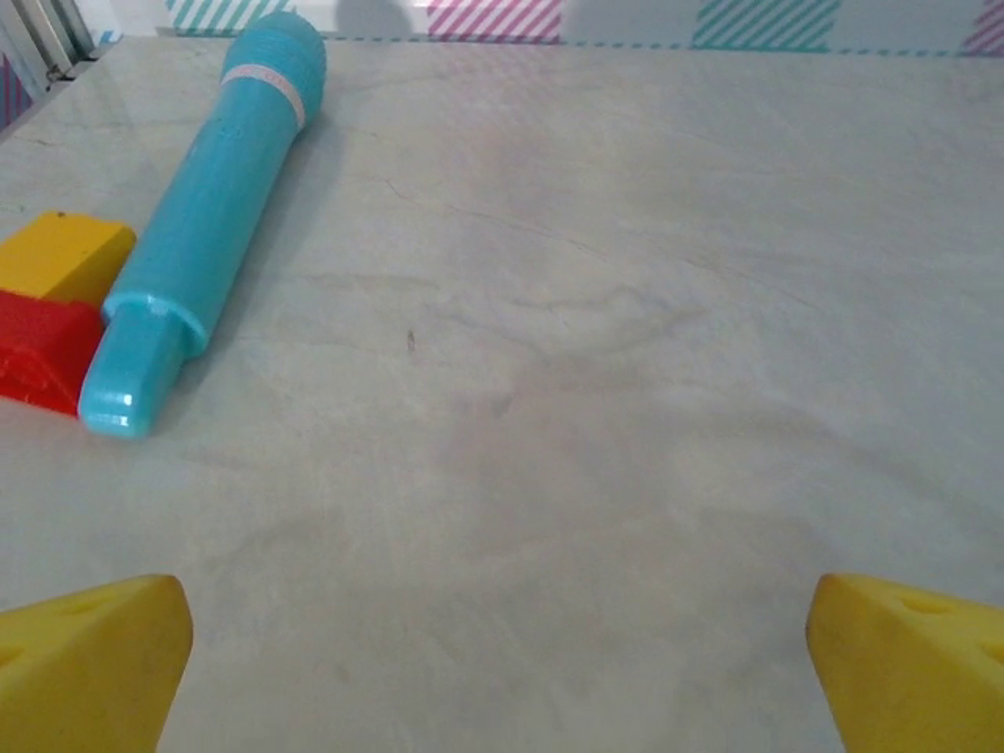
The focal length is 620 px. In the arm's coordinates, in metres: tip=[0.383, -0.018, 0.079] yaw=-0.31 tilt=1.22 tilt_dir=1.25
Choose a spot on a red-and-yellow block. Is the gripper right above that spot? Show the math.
Red-and-yellow block: pixel (40, 338)
Where the gripper would land: (491, 722)
Error right in the image ≈ -0.127 m
Error up in the image ≈ 0.088 m
Image right, in the arm's axes = (cos(yaw), sin(yaw)) = (cos(-0.31), sin(-0.31)) = (0.952, -0.305)
Image up, in the arm's axes = (-sin(yaw), cos(yaw)) = (0.305, 0.952)
Move = error right * image right + error up * image up = -0.127 * (0.952, -0.305) + 0.088 * (0.305, 0.952) = (-0.094, 0.123) m
New position = tip + move = (0.383, -0.018) + (-0.094, 0.123) = (0.289, 0.105) m
Distance to move = sqrt((-0.094)^2 + 0.123^2) = 0.155 m
Lined up (within 0.02 m)? 0.155 >= 0.02, so no
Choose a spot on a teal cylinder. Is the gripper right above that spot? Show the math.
Teal cylinder: pixel (204, 220)
Where the gripper would land: (491, 722)
Error right in the image ≈ -0.099 m
Error up in the image ≈ 0.147 m
Image right, in the arm's axes = (cos(yaw), sin(yaw)) = (cos(-0.31), sin(-0.31)) = (0.952, -0.305)
Image up, in the arm's axes = (-sin(yaw), cos(yaw)) = (0.305, 0.952)
Move = error right * image right + error up * image up = -0.099 * (0.952, -0.305) + 0.147 * (0.305, 0.952) = (-0.049, 0.170) m
New position = tip + move = (0.383, -0.018) + (-0.049, 0.170) = (0.334, 0.152) m
Distance to move = sqrt((-0.049)^2 + 0.170^2) = 0.177 m
Lined up (within 0.02 m)? 0.177 >= 0.02, so no
